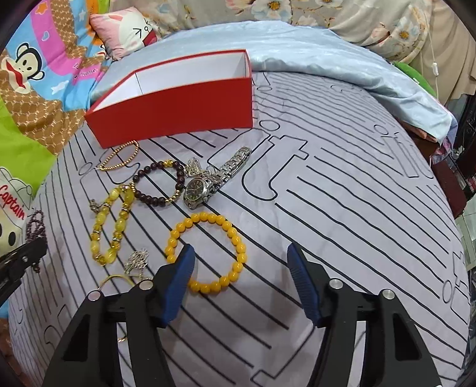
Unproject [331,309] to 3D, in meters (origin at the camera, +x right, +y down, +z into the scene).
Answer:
(0.038, 0.047, 0.059)

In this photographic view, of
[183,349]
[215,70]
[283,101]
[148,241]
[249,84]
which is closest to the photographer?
[183,349]

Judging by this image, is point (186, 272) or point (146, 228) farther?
point (146, 228)

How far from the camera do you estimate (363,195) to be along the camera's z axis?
0.156 m

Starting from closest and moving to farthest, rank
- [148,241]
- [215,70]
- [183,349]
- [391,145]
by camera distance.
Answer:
[183,349]
[148,241]
[391,145]
[215,70]

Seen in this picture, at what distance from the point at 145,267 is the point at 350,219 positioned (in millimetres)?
177

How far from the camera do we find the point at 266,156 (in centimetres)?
19.2

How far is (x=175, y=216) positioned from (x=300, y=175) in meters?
0.122

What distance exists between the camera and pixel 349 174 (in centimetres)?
17.1

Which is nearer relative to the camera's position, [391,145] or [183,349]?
[183,349]

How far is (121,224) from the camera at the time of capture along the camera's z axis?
15.1 centimetres

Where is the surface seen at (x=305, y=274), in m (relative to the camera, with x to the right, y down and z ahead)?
(0.033, 0.039, 0.081)

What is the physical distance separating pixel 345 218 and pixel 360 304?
9.7cm

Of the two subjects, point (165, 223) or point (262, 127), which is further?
point (262, 127)

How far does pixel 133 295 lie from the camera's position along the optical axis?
2.49 inches

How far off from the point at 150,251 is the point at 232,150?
12.9 cm

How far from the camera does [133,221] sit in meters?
0.159

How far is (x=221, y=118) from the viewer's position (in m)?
0.209

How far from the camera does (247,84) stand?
6.88 inches

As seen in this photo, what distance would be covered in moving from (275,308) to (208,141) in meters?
0.180

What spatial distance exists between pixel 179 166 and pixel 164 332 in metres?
0.153

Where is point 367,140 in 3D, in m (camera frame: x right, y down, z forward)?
(0.168, -0.071, 0.201)

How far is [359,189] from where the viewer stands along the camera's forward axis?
0.526 feet
